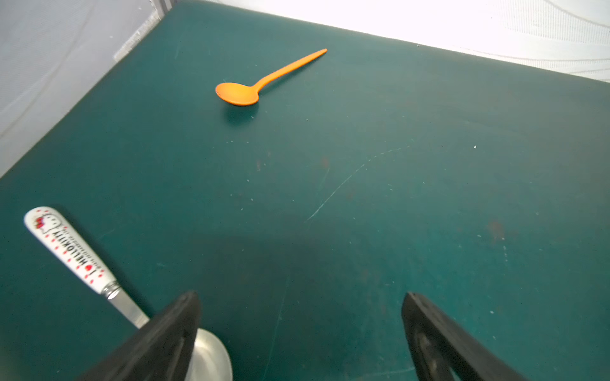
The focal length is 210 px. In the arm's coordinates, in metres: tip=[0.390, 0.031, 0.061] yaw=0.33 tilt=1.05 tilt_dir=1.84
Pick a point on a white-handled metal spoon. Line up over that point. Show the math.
White-handled metal spoon: at (70, 251)
Spot straight below the gripper: (294, 315)
Error right in the image ~ -0.147 m
Error up in the image ~ 0.033 m
Image right, in the arm's axes = (cos(yaw), sin(yaw)) = (cos(0.33), sin(0.33)) = (0.946, 0.324)
Image up, in the arm's axes = (-sin(yaw), cos(yaw)) = (-0.324, 0.946)
Move = error right * image right + error up * image up = -0.147 * (0.946, 0.324) + 0.033 * (-0.324, 0.946) = (-0.150, -0.016) m
Target = tip + move = (0.390, 0.031) + (-0.150, -0.016) = (0.240, 0.015) m
Length of the move = sqrt((-0.150)**2 + (-0.016)**2) = 0.151 m
Lined up before moving (within 0.02 m)? 0.151 >= 0.02, so no
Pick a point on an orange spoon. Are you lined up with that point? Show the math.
Orange spoon: at (243, 91)
Spot straight below the gripper: (294, 315)
Error right in the image ~ -0.060 m
Error up in the image ~ 0.201 m
Image right, in the arm's axes = (cos(yaw), sin(yaw)) = (cos(0.33), sin(0.33)) = (0.946, 0.324)
Image up, in the arm's axes = (-sin(yaw), cos(yaw)) = (-0.324, 0.946)
Move = error right * image right + error up * image up = -0.060 * (0.946, 0.324) + 0.201 * (-0.324, 0.946) = (-0.122, 0.171) m
Target = tip + move = (0.390, 0.031) + (-0.122, 0.171) = (0.268, 0.202) m
Length of the move = sqrt((-0.122)**2 + 0.171**2) = 0.210 m
Lined up (within 0.02 m)? 0.210 >= 0.02, so no
